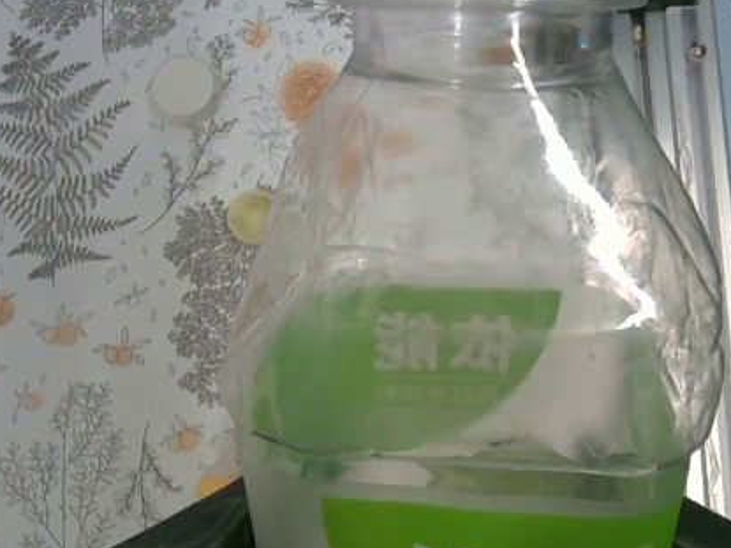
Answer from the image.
How wide is the small round white disc, for grasping purposes? Roughly is fine.
Answer: ~4 centimetres
